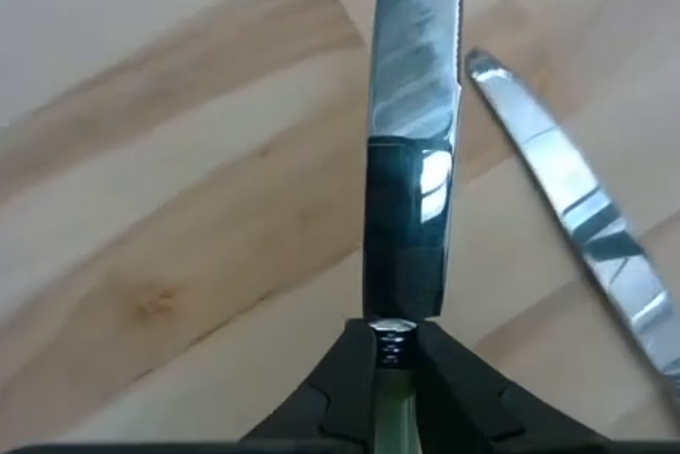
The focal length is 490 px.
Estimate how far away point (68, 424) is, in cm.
14.7
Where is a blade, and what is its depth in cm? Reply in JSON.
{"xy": [408, 72], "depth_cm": 9.5}
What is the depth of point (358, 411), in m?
0.066
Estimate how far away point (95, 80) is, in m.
0.144
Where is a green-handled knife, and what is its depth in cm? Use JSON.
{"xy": [405, 149], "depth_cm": 9.5}
